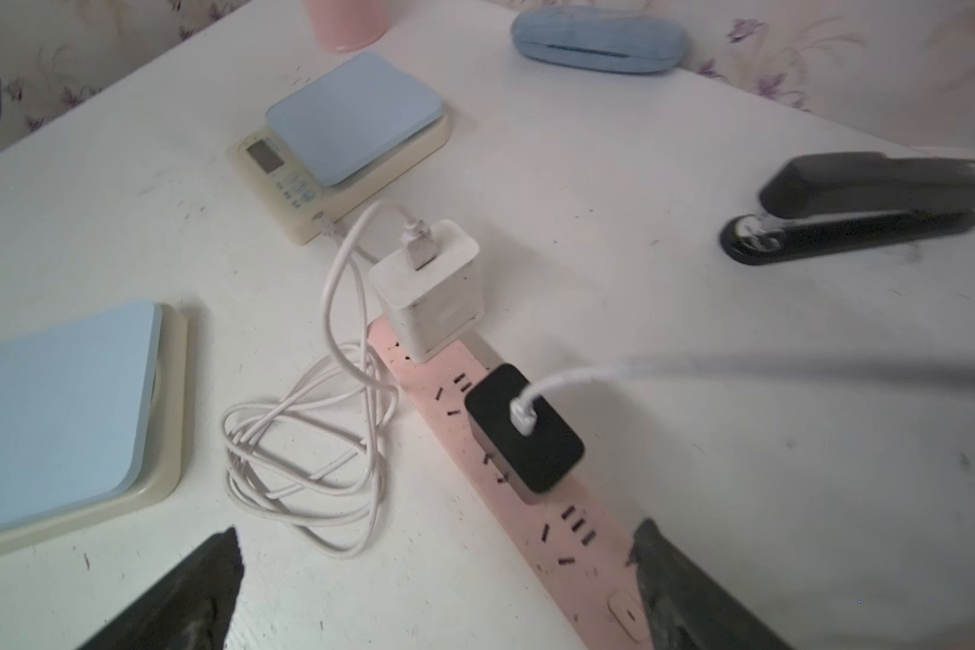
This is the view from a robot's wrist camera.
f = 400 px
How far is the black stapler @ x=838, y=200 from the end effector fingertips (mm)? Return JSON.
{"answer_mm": 296}
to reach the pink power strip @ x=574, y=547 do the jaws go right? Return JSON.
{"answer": true}
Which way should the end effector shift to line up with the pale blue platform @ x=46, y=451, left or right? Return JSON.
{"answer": "left"}
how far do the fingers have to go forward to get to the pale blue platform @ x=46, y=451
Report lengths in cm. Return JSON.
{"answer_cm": 11.8}
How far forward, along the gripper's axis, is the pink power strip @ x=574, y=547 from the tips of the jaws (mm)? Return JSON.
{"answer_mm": 61}
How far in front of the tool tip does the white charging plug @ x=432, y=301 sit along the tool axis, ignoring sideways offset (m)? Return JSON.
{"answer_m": 0.124}
